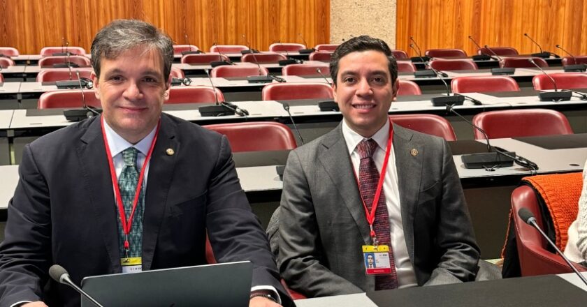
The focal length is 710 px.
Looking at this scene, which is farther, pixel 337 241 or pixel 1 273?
pixel 337 241

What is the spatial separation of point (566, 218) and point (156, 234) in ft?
4.48

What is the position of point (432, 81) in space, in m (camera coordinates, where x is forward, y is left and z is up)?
(7.00, -1.36, 0.71)

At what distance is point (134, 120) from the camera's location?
1.91m

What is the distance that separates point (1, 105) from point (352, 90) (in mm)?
4440

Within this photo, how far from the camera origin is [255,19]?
43.5 ft

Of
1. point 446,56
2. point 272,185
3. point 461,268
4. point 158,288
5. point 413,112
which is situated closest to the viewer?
point 158,288

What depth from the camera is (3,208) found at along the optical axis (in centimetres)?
270

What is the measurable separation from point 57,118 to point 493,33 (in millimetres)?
10592

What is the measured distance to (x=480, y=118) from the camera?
3938 mm

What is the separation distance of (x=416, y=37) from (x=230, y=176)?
1187cm

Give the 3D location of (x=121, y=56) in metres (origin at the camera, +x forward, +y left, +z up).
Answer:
(1.86, 0.45, 0.25)

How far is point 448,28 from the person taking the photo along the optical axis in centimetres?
1344

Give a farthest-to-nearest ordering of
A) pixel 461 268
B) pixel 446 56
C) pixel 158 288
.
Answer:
pixel 446 56 > pixel 461 268 > pixel 158 288

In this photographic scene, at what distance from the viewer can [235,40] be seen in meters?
13.3

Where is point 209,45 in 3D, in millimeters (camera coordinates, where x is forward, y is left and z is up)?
(13188, 1541, 2005)

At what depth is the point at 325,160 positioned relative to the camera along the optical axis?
2348mm

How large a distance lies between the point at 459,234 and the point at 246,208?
2.38 feet

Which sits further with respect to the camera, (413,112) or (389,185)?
(413,112)

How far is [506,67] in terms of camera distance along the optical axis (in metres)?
8.66

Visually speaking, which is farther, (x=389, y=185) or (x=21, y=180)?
(x=389, y=185)

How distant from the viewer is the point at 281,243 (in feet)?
7.61

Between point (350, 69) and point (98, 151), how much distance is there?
2.89 feet
